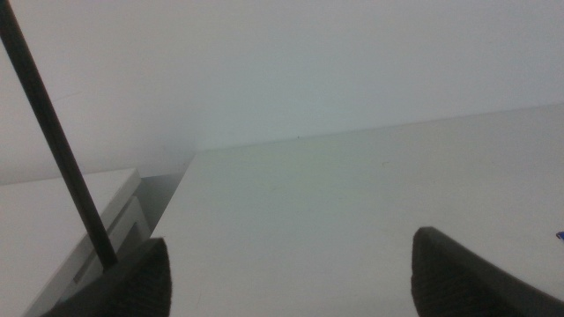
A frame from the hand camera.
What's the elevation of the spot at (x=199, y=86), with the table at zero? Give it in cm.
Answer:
Its height is 11.1 cm.
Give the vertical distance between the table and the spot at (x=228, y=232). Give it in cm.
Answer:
It's 0.0 cm up.
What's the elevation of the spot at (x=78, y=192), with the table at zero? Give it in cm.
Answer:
Its height is 7.0 cm.
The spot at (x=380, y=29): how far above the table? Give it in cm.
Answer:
It's 15.3 cm up.
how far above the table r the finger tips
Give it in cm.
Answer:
The tips are 17.1 cm up.
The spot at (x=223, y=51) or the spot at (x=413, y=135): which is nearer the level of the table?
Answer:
It's the spot at (x=413, y=135).
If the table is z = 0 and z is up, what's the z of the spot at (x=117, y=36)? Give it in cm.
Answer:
Its height is 20.3 cm.
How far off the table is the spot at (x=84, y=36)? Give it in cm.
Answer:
Its height is 21.1 cm.
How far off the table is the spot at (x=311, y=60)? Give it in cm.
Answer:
Its height is 12.5 cm.
